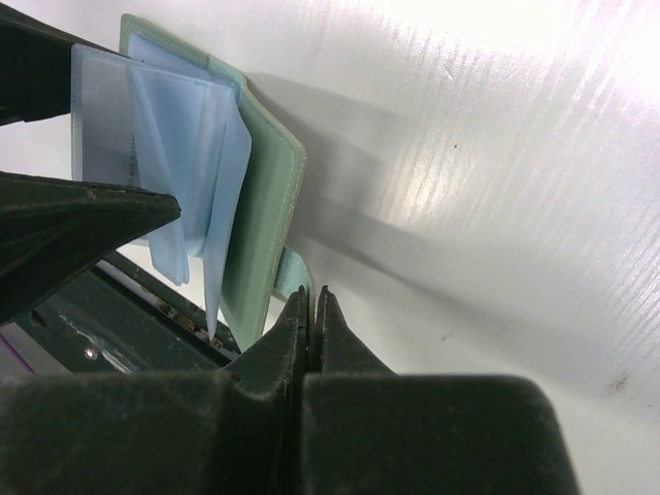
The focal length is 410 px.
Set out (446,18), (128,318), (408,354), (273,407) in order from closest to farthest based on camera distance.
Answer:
(273,407) → (446,18) → (408,354) → (128,318)

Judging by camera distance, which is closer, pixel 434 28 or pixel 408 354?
pixel 434 28

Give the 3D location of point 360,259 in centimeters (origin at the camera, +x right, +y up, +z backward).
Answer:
(1.2, -0.4, -18.1)

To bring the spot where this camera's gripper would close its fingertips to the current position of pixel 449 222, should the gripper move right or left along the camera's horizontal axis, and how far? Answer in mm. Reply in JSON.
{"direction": "right", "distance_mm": 51}

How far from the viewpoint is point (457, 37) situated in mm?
136

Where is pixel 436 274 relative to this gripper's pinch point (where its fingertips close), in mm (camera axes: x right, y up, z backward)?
(48, 9, -16)

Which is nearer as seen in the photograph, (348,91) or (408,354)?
(348,91)

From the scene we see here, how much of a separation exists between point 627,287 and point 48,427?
0.158m

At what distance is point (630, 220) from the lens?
128 millimetres

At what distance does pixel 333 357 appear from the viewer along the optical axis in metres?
0.088

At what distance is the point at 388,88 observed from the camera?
0.153 meters

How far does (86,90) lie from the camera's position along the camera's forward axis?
0.160 m

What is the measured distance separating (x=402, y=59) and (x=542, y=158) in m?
0.061

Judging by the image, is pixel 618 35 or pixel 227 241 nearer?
pixel 618 35

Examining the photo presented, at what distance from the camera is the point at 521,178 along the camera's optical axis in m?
0.140

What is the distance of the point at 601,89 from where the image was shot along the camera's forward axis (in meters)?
0.121

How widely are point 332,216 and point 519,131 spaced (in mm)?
82

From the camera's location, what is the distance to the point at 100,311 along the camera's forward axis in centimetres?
31.2

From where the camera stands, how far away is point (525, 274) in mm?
148

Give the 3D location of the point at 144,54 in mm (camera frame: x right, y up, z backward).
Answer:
(-90, 94, -192)

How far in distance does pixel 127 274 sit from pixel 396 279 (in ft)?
0.669

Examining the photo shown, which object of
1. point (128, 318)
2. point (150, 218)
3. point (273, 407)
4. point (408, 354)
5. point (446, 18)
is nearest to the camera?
point (273, 407)

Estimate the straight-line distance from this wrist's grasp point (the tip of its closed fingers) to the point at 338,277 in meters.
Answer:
0.042

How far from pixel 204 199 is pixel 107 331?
7.88 inches

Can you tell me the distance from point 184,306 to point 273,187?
158 mm

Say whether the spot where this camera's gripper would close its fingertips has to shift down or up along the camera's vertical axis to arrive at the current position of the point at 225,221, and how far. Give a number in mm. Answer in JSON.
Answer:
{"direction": "up", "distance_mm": 32}

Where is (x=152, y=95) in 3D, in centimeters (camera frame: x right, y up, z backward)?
(-7.3, 6.2, -16.3)
